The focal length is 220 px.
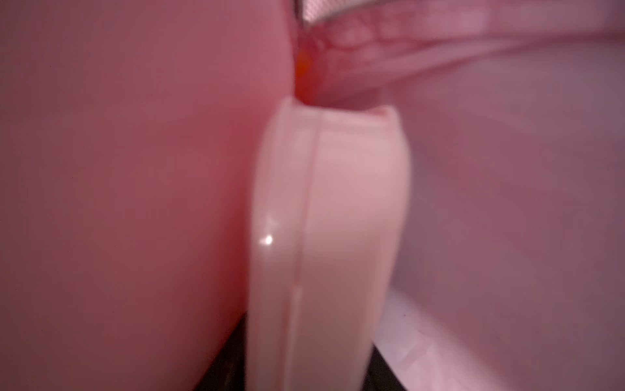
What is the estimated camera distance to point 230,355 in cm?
7.0

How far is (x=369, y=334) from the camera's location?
0.081 metres

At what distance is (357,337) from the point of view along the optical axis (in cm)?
8.5

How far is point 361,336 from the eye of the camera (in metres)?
0.084

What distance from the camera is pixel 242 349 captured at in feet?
0.244

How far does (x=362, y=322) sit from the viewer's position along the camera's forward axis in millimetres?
89

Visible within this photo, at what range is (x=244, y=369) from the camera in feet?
0.257
